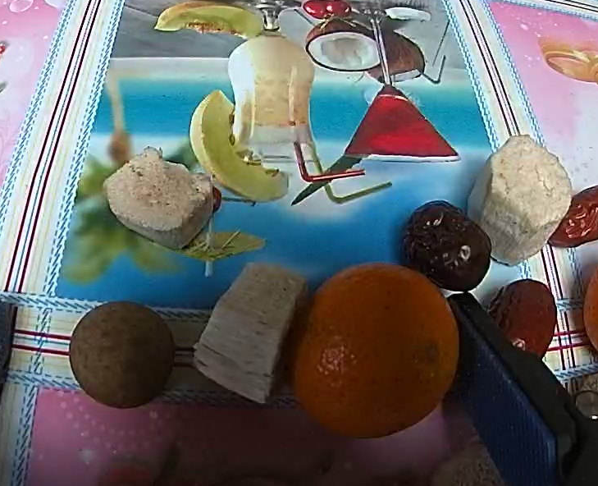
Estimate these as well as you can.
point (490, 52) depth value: 17.3 centimetres
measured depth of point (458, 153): 14.9 centimetres
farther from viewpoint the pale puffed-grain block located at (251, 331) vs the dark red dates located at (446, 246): the dark red dates
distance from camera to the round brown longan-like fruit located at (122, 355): 9.2 centimetres
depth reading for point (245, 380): 9.7 centimetres
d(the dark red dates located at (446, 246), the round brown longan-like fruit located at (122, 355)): 7.7 centimetres
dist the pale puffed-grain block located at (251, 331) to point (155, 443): 3.6 centimetres
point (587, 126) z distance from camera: 16.4 centimetres
